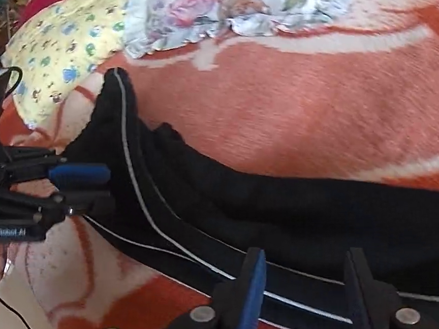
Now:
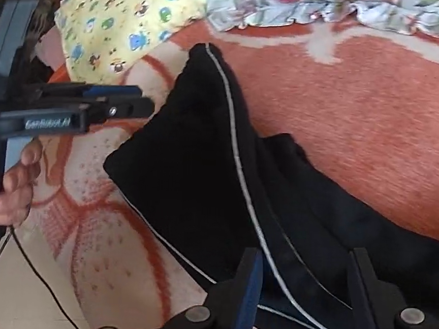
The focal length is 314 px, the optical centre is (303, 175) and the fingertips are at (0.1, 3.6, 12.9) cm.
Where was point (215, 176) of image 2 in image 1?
[119, 163]
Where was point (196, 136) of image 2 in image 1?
[108, 139]
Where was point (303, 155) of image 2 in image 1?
[177, 137]
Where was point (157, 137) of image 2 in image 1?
[83, 145]
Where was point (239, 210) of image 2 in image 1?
[127, 186]
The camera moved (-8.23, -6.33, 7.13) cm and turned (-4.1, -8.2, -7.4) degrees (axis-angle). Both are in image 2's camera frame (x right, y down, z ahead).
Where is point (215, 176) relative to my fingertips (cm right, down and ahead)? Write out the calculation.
In image 1: (119, 163)
Lens distortion: too large to triangulate
Depth ≈ 27.1 cm
Right of the camera ≈ -7.8 cm
Down from the camera ≈ 0.1 cm
From the fingertips = (right, down, depth) − fingertips = (-7.8, 0.1, 27.1) − (0.1, 3.6, 12.9) = (-7.9, -3.5, 14.2) cm
Would closing now pinch that exact spot? no
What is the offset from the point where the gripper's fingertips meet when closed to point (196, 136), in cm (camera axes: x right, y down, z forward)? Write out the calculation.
In image 1: (108, 139)
Lens distortion: too large to triangulate
Depth ≈ 30.5 cm
Right of the camera ≈ -10.9 cm
Down from the camera ≈ -4.0 cm
From the fingertips = (right, down, depth) − fingertips = (-10.9, -4.0, 30.5) − (0.1, 3.6, 12.9) = (-11.0, -7.6, 17.6) cm
Would closing now pinch that exact spot? no
